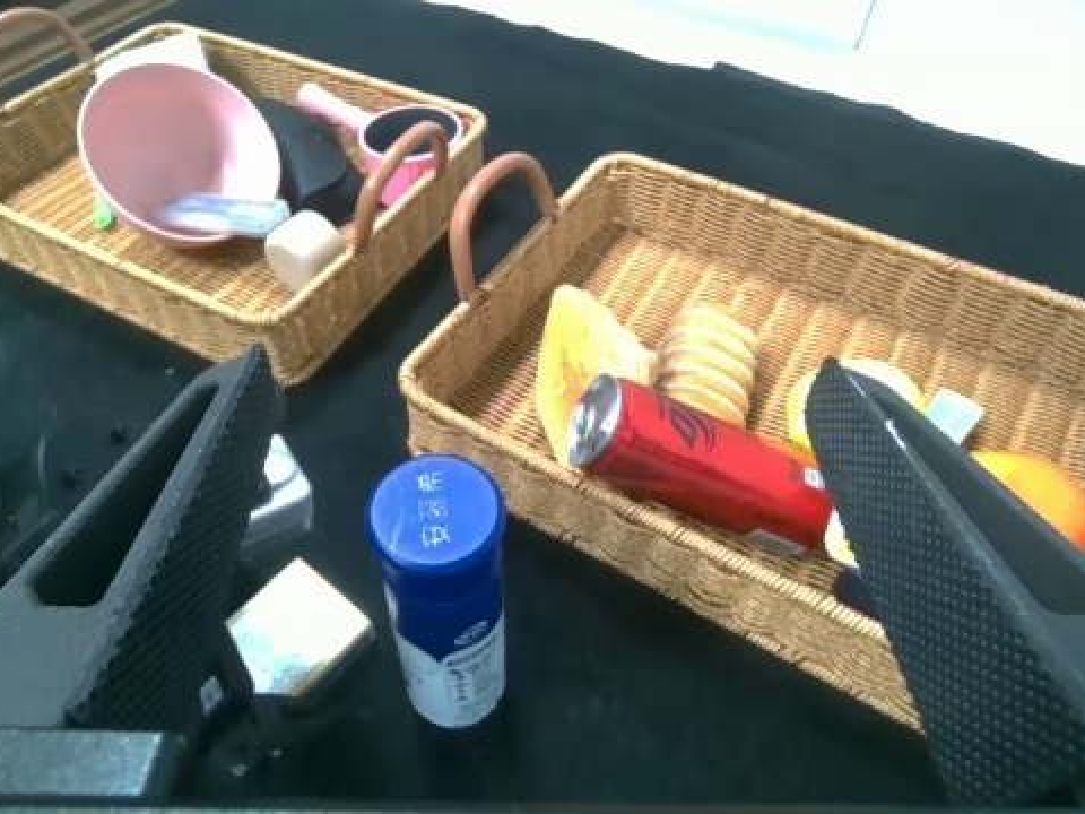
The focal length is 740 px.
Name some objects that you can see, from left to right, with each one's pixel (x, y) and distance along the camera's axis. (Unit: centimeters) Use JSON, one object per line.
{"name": "pink bowl", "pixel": [150, 136], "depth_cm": 60.8}
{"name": "pink cup", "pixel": [376, 132], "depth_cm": 61.8}
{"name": "blue cylindrical container", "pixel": [435, 523], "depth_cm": 25.5}
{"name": "bread slice", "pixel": [582, 340], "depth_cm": 46.3}
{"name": "red soda can", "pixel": [643, 442], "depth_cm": 36.6}

